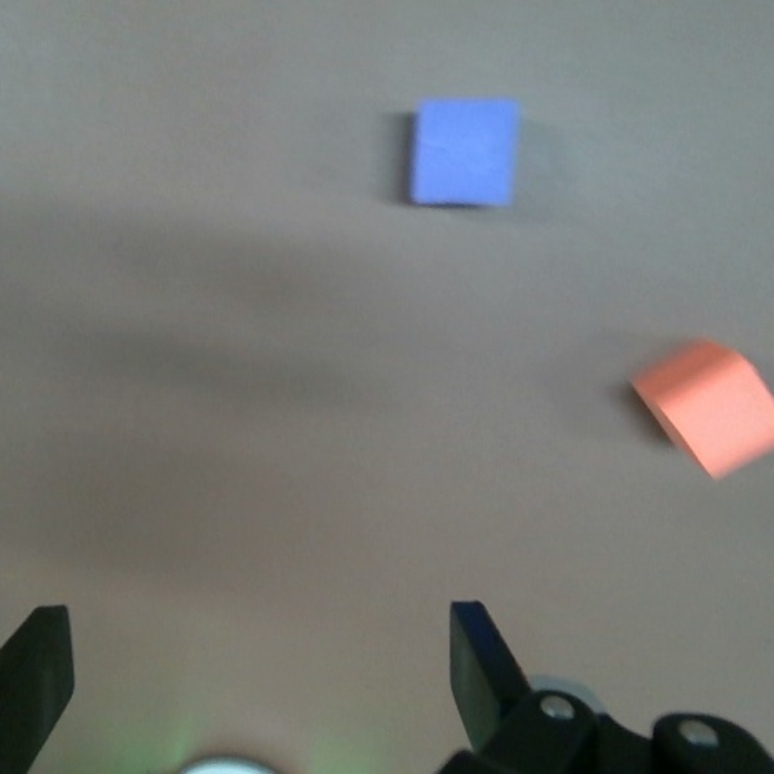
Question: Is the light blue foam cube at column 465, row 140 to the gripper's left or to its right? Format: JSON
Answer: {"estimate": "right"}

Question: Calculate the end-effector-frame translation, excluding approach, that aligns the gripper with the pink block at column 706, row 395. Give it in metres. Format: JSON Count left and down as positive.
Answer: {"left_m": -0.272, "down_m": -0.019}

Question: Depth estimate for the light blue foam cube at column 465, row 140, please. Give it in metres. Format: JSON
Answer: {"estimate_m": 0.386}

